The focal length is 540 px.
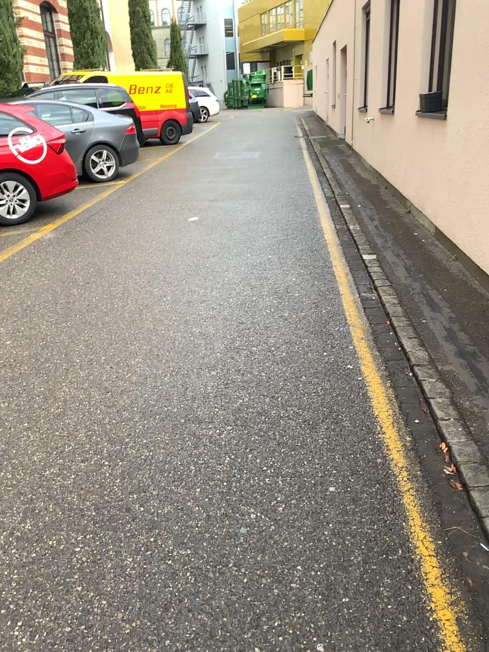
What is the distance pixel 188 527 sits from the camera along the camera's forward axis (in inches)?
79.1

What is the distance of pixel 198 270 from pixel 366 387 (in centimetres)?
218

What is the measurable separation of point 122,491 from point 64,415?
70 centimetres

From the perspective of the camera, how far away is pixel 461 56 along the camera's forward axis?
4254 mm

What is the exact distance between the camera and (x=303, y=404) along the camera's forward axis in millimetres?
2768

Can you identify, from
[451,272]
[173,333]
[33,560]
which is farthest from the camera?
[451,272]

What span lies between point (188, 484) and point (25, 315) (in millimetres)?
2267

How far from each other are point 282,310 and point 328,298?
0.45 m

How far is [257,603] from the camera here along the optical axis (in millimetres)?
1714

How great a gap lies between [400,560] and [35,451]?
5.29ft

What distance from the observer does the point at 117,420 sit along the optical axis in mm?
2666

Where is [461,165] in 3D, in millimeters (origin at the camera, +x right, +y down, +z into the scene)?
(1779, -1254, 4426)

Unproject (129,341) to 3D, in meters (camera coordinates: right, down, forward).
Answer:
(-0.73, 0.14, 3.47)

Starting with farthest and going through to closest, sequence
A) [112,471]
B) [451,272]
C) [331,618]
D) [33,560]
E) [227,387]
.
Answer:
[451,272] > [227,387] > [112,471] > [33,560] > [331,618]

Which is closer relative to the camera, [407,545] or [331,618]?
[331,618]

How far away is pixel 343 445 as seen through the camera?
245 centimetres

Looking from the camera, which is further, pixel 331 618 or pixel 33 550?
pixel 33 550

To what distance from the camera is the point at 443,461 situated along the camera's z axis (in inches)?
91.6

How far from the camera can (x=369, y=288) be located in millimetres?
4305

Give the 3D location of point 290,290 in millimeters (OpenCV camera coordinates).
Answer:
(369, -224, 4258)

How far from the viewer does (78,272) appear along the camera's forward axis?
4734 millimetres

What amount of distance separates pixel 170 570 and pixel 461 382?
1.76 meters

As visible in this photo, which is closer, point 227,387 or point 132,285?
point 227,387
